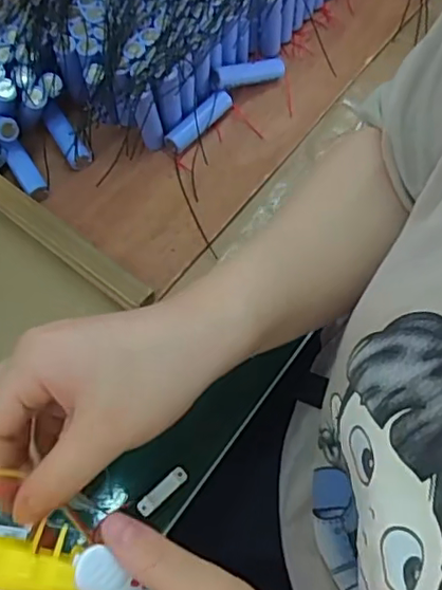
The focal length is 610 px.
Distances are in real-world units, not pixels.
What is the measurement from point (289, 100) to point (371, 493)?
35.9 cm

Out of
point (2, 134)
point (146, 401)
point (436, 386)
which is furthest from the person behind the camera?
point (2, 134)

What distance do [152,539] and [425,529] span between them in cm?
11.0

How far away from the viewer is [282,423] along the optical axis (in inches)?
20.14

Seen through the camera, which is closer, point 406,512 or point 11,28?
point 406,512

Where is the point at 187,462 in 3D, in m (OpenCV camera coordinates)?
(-0.023, 0.111, 0.410)

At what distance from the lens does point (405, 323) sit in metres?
0.263

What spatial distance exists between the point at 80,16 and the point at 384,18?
28.8cm

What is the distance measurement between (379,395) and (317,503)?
11.7 cm

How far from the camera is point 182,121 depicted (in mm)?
491

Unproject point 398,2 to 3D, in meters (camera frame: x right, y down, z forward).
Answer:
(0.170, -0.281, 0.578)

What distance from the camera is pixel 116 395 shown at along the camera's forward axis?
260 mm

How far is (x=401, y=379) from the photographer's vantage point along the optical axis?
25.8 centimetres

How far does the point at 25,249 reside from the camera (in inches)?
18.38

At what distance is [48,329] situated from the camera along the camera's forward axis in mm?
272

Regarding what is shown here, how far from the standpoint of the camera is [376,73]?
0.546 m

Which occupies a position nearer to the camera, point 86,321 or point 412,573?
point 412,573

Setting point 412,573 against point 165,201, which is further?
point 165,201

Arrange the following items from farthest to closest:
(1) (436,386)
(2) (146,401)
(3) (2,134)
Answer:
1. (3) (2,134)
2. (2) (146,401)
3. (1) (436,386)

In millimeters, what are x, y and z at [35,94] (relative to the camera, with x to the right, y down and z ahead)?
(-140, -151, 444)

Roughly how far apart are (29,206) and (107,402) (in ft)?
0.802

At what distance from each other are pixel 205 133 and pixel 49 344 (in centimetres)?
30.2

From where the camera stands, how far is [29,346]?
267 mm
